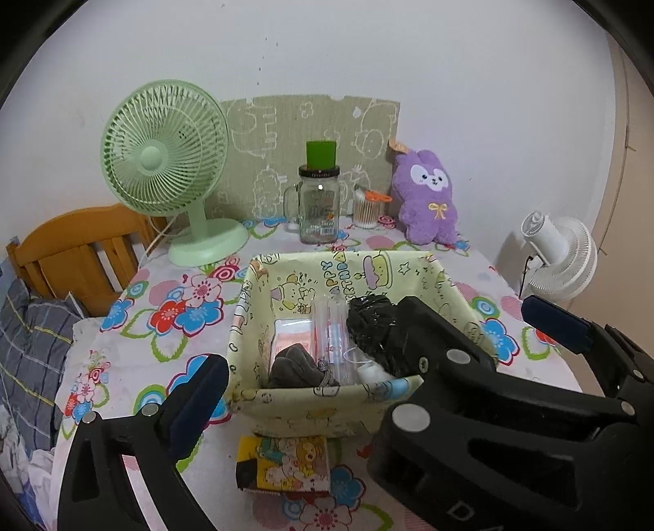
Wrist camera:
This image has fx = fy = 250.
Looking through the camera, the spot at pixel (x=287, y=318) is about 28.9 centimeters away.
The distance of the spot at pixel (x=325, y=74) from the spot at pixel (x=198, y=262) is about 44.5 centimeters.
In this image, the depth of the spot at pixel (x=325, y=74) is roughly 37.6 centimeters.
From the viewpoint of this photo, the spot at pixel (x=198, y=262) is 40.1 centimeters away.
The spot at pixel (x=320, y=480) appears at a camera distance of 14.7 centimeters.
